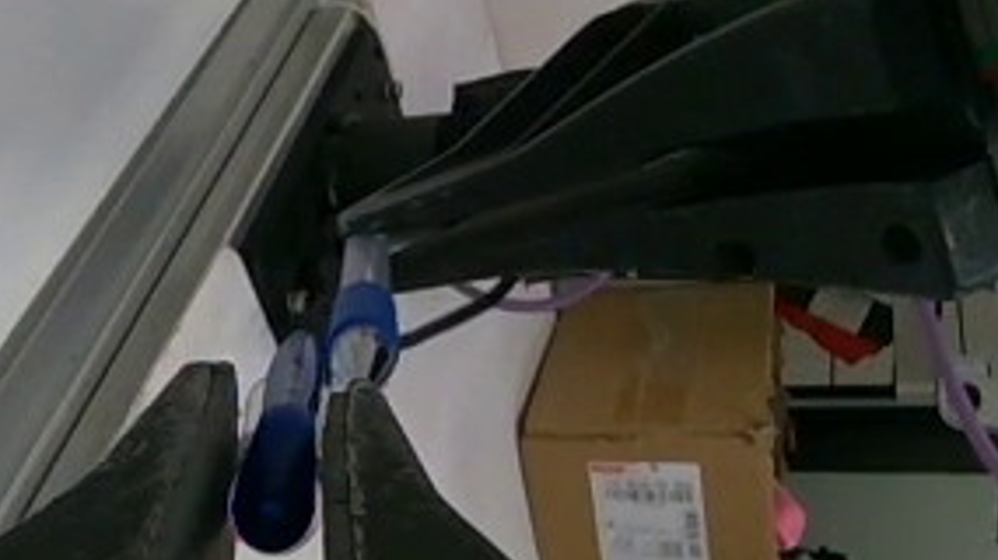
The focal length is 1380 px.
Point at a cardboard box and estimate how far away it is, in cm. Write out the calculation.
Position in the image: (649, 439)
Edges: (523, 451), (775, 451)
Size in pixels = 775 − 523 = 252 px
Physical size ≈ 16.9 cm
Depth = focal length × physical size ÷ size in pixels = 1380 × 16.9 ÷ 252 = 92.5 cm
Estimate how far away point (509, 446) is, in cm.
94.8
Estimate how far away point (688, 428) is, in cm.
91.0
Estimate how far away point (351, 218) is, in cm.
28.4
